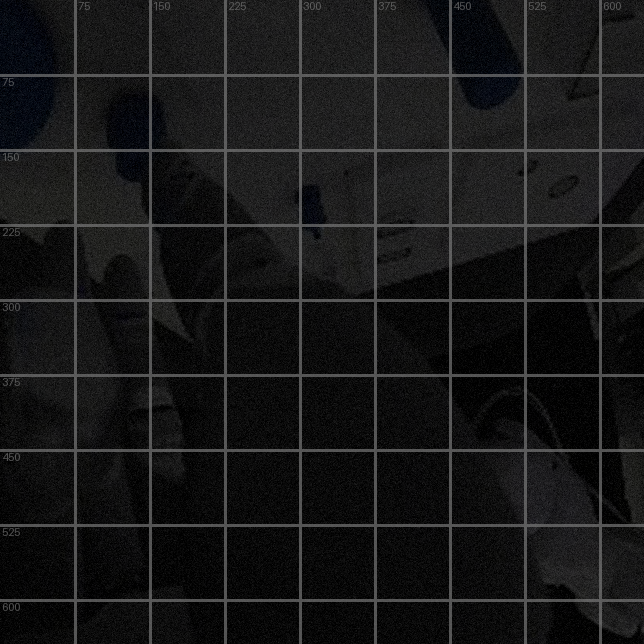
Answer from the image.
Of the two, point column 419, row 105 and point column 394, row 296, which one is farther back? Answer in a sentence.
That's point column 394, row 296.
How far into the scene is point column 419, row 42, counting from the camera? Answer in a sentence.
The depth is 13.2 centimeters.
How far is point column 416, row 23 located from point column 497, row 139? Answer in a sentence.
They're about 10.4 centimeters apart.
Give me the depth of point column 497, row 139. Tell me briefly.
20.9 centimeters.
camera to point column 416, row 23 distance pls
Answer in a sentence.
It's roughly 12.5 centimeters from the lens.
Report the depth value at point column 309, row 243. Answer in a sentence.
Point column 309, row 243 sits about 26.6 centimeters away.
